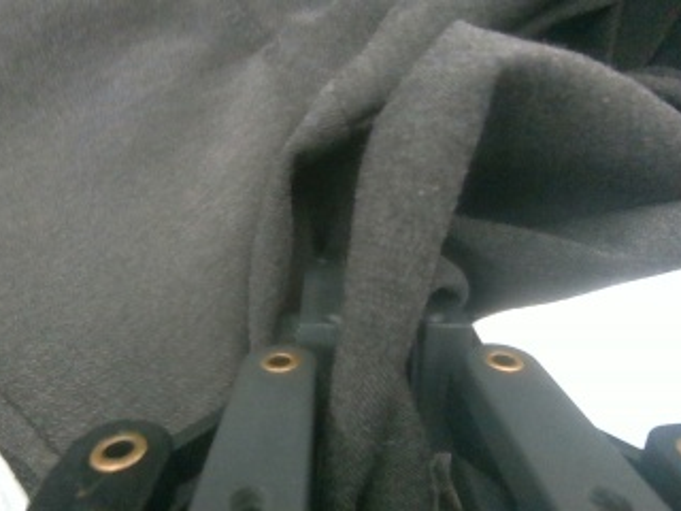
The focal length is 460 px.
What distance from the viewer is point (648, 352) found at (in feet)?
0.750

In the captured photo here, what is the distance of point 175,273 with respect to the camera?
15.0 centimetres

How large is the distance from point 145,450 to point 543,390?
56 mm

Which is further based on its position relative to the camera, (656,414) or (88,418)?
(656,414)

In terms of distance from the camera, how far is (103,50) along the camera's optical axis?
0.644ft

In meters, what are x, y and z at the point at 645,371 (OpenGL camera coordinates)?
(0.146, -0.056, -0.225)

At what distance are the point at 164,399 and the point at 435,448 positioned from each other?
0.084 meters

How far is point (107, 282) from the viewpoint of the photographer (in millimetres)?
155

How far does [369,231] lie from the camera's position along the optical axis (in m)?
0.077

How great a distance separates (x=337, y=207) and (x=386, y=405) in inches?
2.36

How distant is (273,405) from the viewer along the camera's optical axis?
6.4 centimetres

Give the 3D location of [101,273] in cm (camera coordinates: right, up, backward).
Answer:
(-8.4, -0.6, -15.8)

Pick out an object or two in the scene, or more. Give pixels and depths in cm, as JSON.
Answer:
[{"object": "cloth", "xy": [375, 352], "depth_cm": 7.5}]

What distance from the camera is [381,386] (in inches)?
2.91

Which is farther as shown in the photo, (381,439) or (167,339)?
(167,339)

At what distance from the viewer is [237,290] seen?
145 millimetres

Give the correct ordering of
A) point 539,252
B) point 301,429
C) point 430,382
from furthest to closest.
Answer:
point 539,252 → point 430,382 → point 301,429

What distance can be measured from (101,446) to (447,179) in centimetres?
6.3
